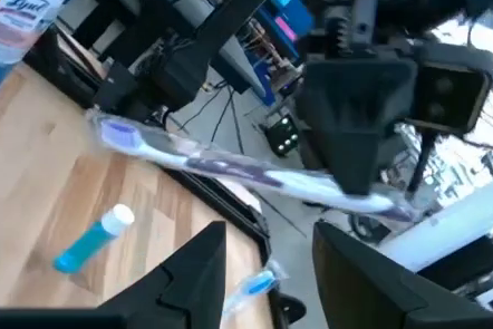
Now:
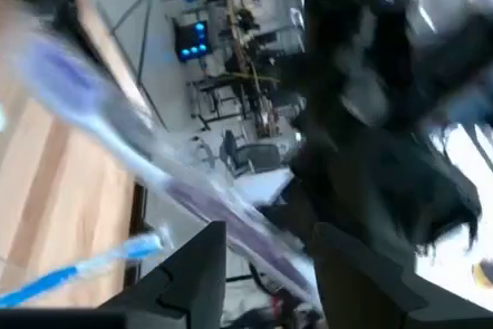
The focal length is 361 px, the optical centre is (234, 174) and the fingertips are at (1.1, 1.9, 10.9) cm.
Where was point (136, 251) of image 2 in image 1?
[255, 286]
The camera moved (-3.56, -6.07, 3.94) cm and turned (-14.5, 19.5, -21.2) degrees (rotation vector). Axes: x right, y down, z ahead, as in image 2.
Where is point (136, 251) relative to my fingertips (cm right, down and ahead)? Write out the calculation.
Match in image 1: (255, 286)
Lens distortion: small
Corrected for the turn = (255, 286) rotated by (14.5, -19.5, 21.2) degrees = (107, 173)
Disparity in y = 173 − 251 = -78 px
Pixels from centre = 173 − 174 = -1 px
Depth = (focal length × move down − pixels from centre × move ahead) ÷ disparity = (361 × (-6.07) − (-1) × 3.94) ÷ (-78) = (-2191.27 − (-3.94)) ÷ (-78) = -2187.33 ÷ (-78) = 28.0 cm
Right of the camera = (x − centre x) × depth ÷ focal length = (136 − 234) × 28.0 ÷ 361 = -7.6 cm
Down from the camera = (y − centre y) × depth ÷ focal length = (251 − 174) × 28.0 ÷ 361 = 6.0 cm
Offset = (right, down, depth) − fingertips = (-7.6, 6.0, 28.0) − (1.1, 1.9, 10.9) = (-8.7, 4.1, 17.1) cm
Would closing now pinch that exact spot? no
